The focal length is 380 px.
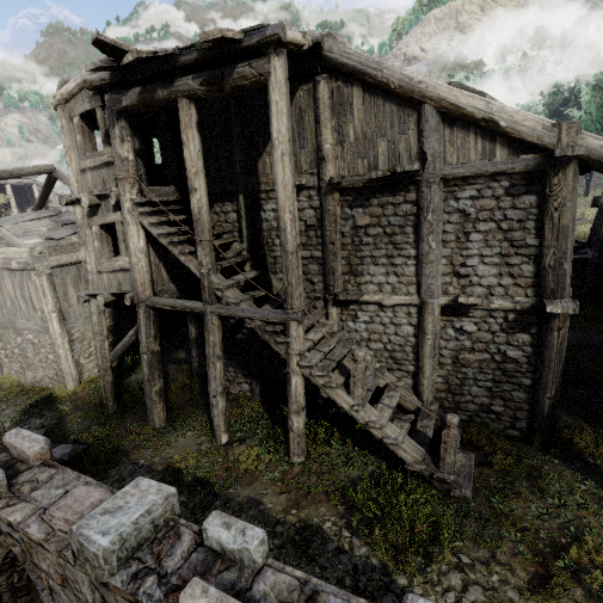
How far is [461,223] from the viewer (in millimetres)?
8847

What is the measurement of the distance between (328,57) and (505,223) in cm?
537

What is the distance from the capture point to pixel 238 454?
9.79m

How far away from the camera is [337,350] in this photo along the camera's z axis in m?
9.72

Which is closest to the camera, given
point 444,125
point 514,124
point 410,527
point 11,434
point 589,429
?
point 11,434

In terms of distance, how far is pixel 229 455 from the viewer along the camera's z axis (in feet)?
32.7

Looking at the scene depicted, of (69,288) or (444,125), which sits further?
(69,288)

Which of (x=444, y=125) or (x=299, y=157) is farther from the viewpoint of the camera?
(x=299, y=157)

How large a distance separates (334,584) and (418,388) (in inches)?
197

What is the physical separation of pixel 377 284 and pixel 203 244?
4.46 m

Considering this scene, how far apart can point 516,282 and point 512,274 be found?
7.8 inches

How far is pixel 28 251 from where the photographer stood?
13.3 metres

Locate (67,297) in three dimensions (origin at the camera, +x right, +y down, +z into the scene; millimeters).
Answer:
(-9177, -130, 14321)

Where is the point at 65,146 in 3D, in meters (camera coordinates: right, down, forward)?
(-6.59, -4.31, 10.32)

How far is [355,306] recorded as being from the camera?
1029 centimetres

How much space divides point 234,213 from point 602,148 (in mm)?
8257

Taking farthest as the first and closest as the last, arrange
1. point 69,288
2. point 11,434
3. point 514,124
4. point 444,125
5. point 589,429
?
point 69,288 > point 589,429 > point 444,125 > point 514,124 > point 11,434

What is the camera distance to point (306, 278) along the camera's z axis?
10.7 metres

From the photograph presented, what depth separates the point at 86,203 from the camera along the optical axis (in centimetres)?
1006

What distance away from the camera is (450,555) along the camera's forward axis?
6820mm

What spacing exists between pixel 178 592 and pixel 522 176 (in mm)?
9046

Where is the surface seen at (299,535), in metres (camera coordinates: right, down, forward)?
(-0.06, 4.63, 7.39)
